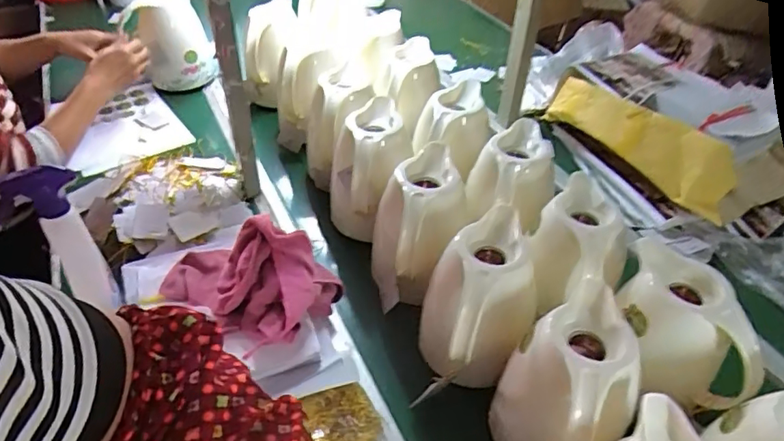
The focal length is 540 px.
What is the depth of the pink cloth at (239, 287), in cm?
64.5
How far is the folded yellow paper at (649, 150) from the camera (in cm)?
98.2
